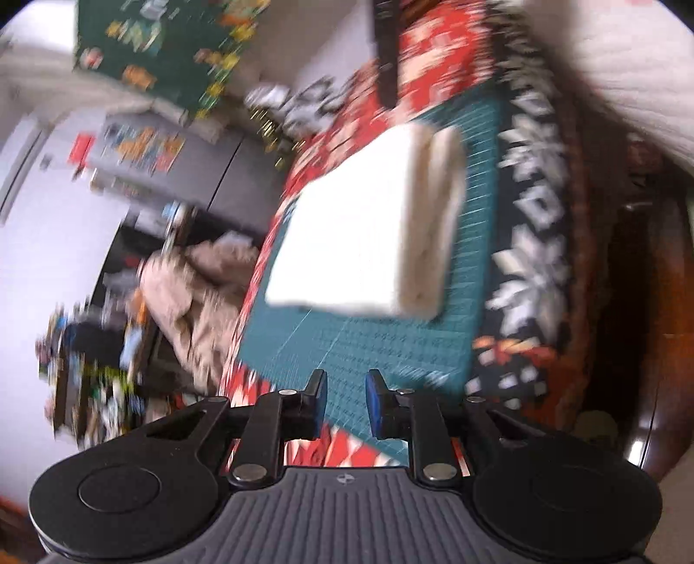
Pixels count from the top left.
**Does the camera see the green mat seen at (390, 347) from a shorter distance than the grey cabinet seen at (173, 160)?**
yes

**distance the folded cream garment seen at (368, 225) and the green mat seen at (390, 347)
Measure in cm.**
8.0 centimeters

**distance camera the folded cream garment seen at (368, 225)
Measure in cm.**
20.0 centimeters

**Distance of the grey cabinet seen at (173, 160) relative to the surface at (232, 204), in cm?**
42.5 centimeters

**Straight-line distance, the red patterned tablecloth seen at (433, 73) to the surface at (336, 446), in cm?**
38.3 centimeters

